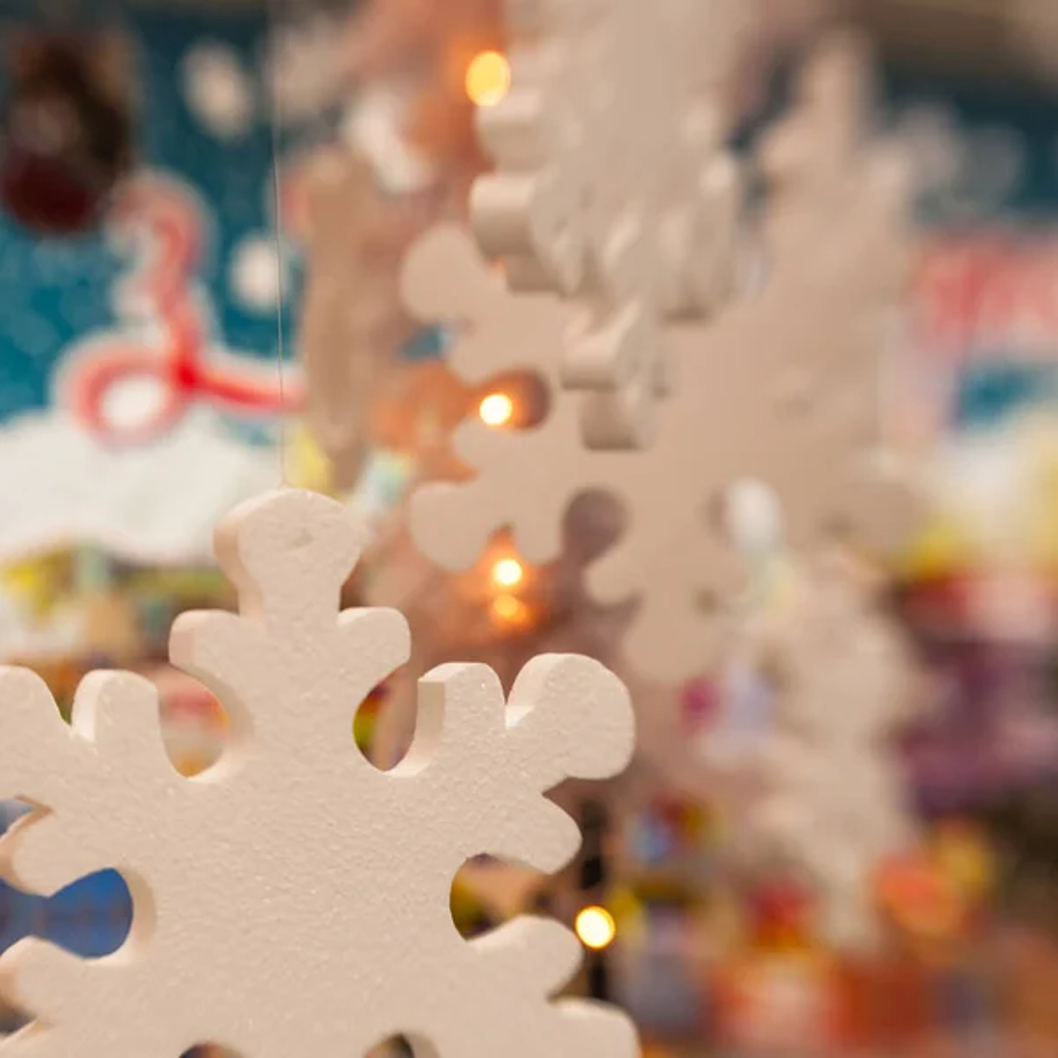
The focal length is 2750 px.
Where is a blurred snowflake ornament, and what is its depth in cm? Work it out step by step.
Pixel: (831, 750)
Opposite edges: (831, 940), (834, 563)
Size in the image = √((834 − 831)² + (940 − 563)²) = 377 px
Physical size ≈ 27.0 cm
Distance from the camera = focal length × physical size / size in the image = 2750 × 27.0 / 377 = 196.9 cm
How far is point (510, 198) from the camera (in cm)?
133.0
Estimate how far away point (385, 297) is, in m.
1.56
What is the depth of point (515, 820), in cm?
125.2
